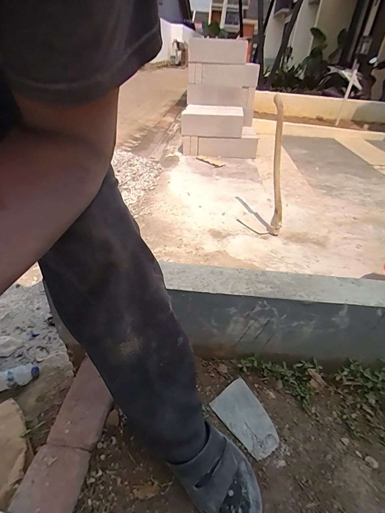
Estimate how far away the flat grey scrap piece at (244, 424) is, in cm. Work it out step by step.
Opposite edges: (224, 389), (274, 450)
Physical size ≈ 17.3 cm
Size in the image = √((274 - 224)² + (450 - 389)²) = 79 px
Focal length ≈ 280 px
Depth = focal length · physical size / size in the image = 280 · 17.3 / 79 = 61.3 cm
